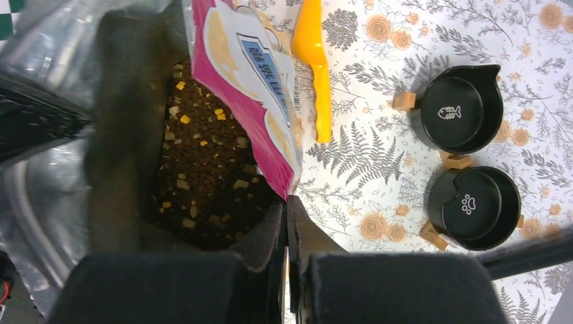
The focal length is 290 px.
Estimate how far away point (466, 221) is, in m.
0.46
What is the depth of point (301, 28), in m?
0.41
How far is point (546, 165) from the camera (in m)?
0.49
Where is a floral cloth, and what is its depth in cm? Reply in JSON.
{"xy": [394, 40], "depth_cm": 45.7}
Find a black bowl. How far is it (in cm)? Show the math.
Position in the image: (474, 202)
Edge pixels: (428, 208), (519, 208)
Size in pixels = 519 - 428 = 91 px
Real size: about 13.4 cm
Depth = focal length * real size / size in pixels = 290 * 13.4 / 91 = 42.7 cm
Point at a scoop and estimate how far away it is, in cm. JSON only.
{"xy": [307, 37], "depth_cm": 40.4}
